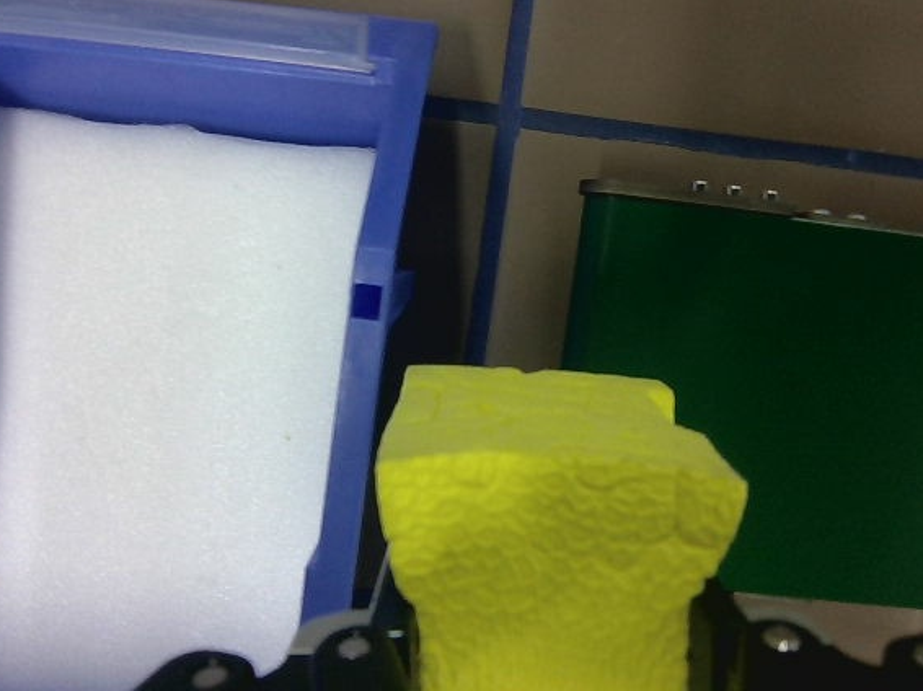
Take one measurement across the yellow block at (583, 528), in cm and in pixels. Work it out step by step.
Real span ≈ 6.1 cm
Opposite edges: (382, 528), (737, 528)
Span in the image = 737 − 382 = 355 px
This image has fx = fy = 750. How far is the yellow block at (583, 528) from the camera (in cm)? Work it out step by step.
Depth = focal length × real span ÷ span in the image = 750 × 6.1 ÷ 355 = 12.9 cm
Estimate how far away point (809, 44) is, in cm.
35.2
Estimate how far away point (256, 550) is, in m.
0.33
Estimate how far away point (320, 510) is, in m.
0.33
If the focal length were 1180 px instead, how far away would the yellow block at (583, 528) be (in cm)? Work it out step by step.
Depth = focal length × real span ÷ span in the image = 1180 × 6.1 ÷ 355 = 20.3 cm
